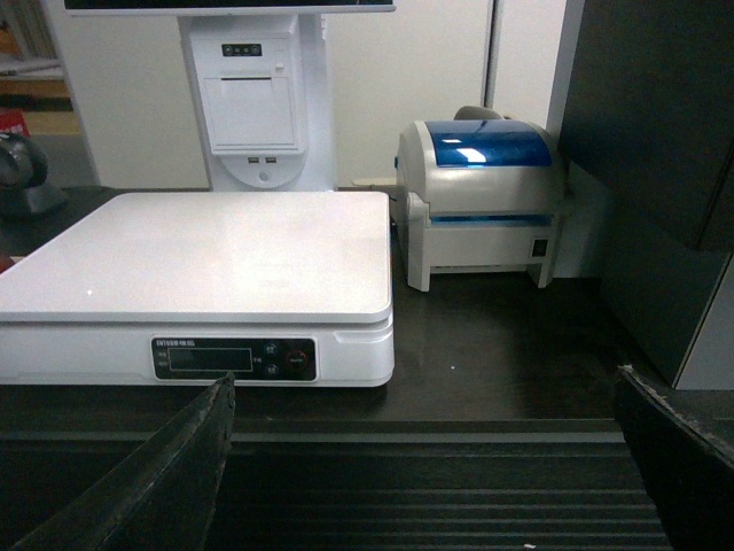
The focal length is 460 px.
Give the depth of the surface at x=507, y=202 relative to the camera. The scene depth at the surface at x=507, y=202 is 19.4 inches.
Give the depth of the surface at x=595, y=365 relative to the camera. The scene depth at the surface at x=595, y=365 is 16.9 inches.
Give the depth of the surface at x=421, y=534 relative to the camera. The scene depth at the surface at x=421, y=534 is 17.1 inches.
